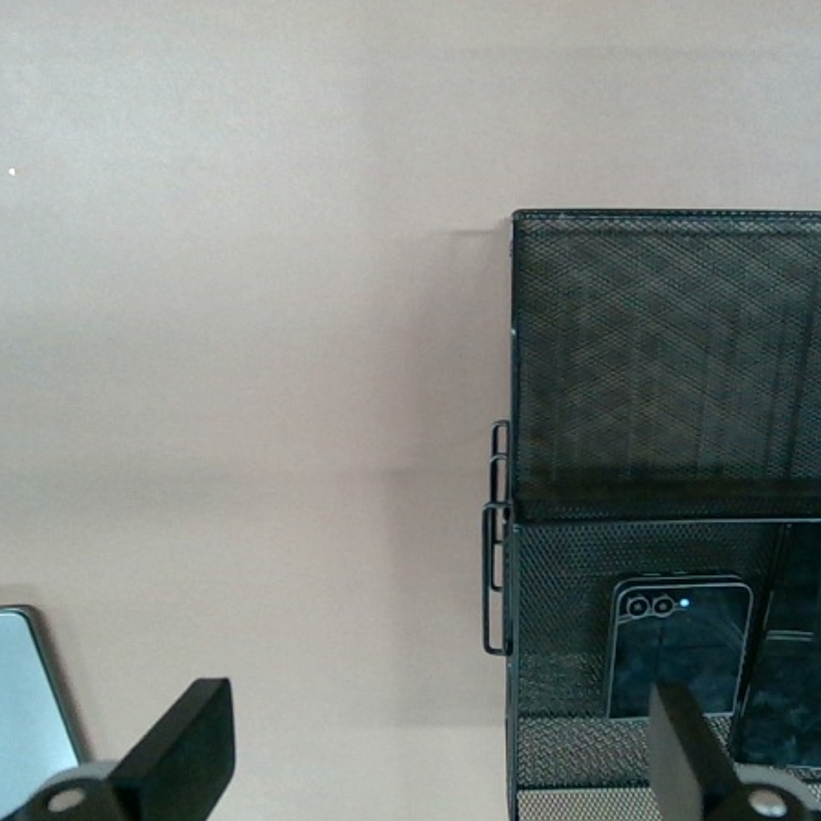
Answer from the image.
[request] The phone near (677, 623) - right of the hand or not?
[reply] yes
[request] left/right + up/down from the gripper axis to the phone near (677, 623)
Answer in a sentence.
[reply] The in-plane displacement from the gripper axis to the phone near (677, 623) amounts to 4.2 in right and 2.2 in down.
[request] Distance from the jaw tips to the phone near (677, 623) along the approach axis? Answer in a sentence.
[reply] The phone near (677, 623) lies ahead of the gripper tips, along the gripper axis, by 7.7 in.
